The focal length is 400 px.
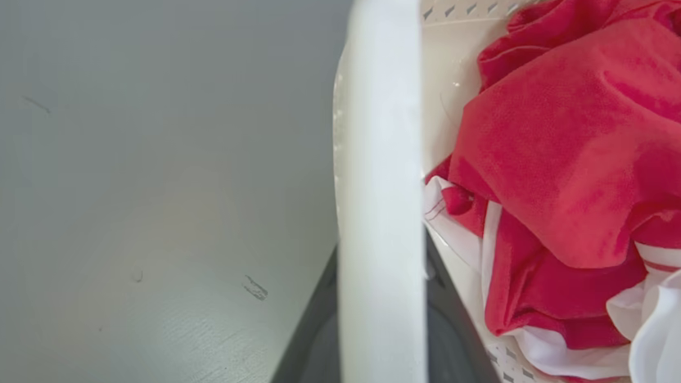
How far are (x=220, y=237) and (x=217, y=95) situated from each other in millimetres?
104

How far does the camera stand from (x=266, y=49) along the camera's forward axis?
298 mm

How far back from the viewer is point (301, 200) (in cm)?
31.4

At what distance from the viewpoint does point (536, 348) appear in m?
0.199

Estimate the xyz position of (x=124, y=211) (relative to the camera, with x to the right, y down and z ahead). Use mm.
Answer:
(-151, 14, 290)

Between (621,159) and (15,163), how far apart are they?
351 mm

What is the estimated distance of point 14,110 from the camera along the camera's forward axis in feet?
0.882

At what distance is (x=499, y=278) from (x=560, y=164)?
0.068 metres

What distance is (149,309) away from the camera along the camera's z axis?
0.984 ft

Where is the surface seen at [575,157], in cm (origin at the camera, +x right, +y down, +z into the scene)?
(9.8, -1.4, 15.9)

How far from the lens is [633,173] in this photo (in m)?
0.160

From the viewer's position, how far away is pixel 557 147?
163 millimetres

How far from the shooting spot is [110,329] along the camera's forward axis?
11.60 inches

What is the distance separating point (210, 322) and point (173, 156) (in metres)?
0.128

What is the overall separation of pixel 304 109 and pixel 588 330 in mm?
234

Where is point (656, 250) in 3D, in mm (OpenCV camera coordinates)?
(148, 28, 173)

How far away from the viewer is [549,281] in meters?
0.196

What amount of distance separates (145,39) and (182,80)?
3.4 centimetres
